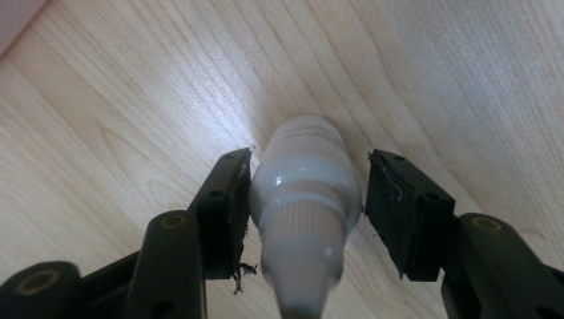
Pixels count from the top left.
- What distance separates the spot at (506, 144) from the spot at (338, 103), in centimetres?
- Somewhere around 7.0 cm.
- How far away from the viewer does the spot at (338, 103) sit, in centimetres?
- About 11.5 cm.
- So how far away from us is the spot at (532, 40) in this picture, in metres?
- Roughly 0.102 m from the viewpoint.
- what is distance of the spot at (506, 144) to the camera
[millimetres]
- Its depth is about 116 mm.
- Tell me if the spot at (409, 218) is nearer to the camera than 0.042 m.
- No.
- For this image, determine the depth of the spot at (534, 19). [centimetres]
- About 10.0 cm from the camera.
